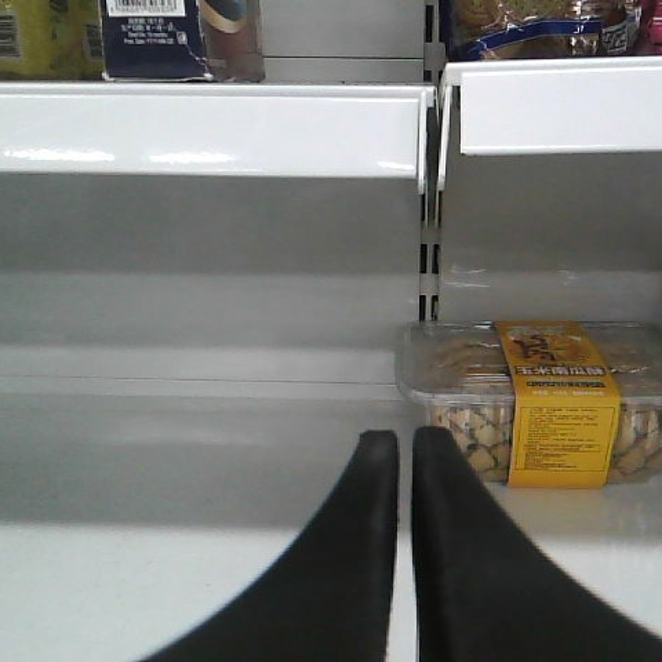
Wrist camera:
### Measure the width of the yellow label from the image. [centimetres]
7.4 centimeters.

